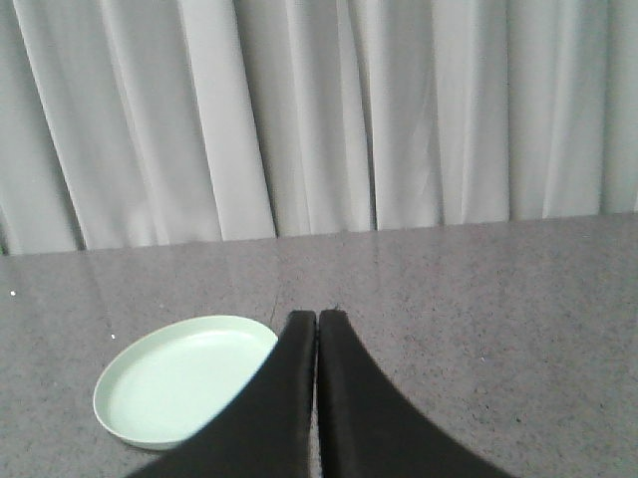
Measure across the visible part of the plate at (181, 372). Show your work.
True span ≈ 17.5 cm
Edge pixels: (111, 431), (246, 318)
Apparent span = √((246 − 111)² + (431 − 318)²) = 176 px
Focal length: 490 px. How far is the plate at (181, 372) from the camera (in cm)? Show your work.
Distance from the camera = focal length × true span ÷ apparent span = 490 × 17.5 ÷ 176 = 48.7 cm
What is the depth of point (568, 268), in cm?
63.3
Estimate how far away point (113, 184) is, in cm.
80.9
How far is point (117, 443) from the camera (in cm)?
42.2
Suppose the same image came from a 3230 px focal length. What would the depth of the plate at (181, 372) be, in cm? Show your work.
Distance from the camera = focal length × true span ÷ apparent span = 3230 × 17.5 ÷ 176 = 321.2 cm
